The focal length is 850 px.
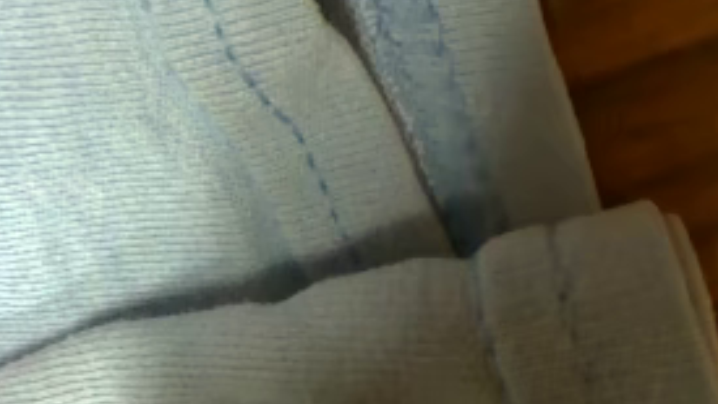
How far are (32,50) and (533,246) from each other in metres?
0.048

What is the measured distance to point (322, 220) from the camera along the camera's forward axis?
8.2 cm

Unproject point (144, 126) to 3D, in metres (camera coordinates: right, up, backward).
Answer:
(-0.019, 0.007, -0.082)

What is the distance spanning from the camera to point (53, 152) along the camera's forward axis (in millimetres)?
85

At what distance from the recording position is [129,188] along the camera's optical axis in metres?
0.085

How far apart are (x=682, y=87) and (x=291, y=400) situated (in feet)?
0.156

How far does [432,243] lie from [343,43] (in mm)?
21

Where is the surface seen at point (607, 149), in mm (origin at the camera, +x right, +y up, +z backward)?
(23, 5, -75)

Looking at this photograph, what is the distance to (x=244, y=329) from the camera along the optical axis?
8.5 cm

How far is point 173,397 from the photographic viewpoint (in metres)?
0.088

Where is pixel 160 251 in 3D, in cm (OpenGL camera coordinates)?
(-1.9, -0.5, -8.7)

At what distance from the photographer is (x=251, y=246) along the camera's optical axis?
0.085 metres

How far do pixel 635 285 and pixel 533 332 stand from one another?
0.010 m

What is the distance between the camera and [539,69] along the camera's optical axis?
7.2cm

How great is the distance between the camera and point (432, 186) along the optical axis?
79mm

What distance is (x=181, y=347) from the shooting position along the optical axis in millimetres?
87

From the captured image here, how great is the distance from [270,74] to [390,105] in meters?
0.011
